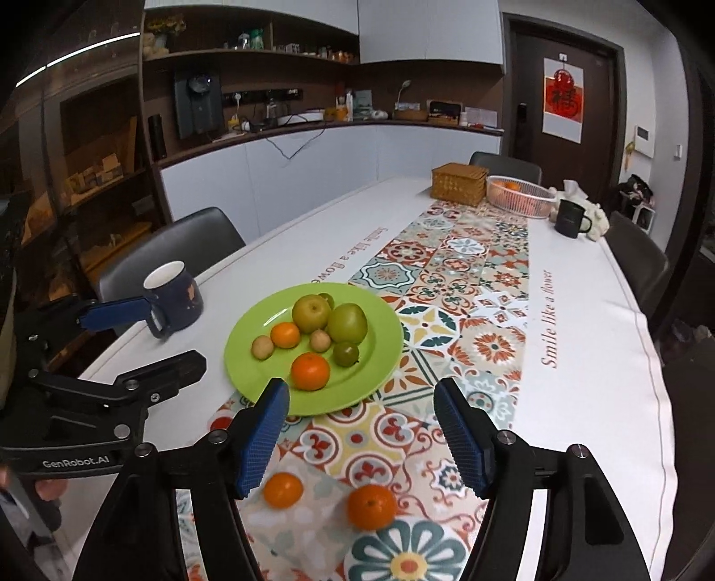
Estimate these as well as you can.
Can you tell how far point (390, 338) is from the camera? Roughly is fine. Reply in plain English.
Answer: From the lens, point (390, 338) is about 321 mm away.
What is the distance between the camera and point (157, 135)? Roughly is fine. Reply in plain English.
Answer: From the viewpoint of this photo, point (157, 135) is 752 mm away.
Tell me the distance from the viewpoint to point (208, 103). Roughly is fine. Reply in plain English.
Answer: Point (208, 103) has a depth from the camera of 948 mm.
In terms of depth, which comes first from the camera: point (459, 357) or point (397, 304)? Reply in plain English.
Answer: Point (459, 357) and point (397, 304) differ in depth, and the closer of them is point (459, 357).
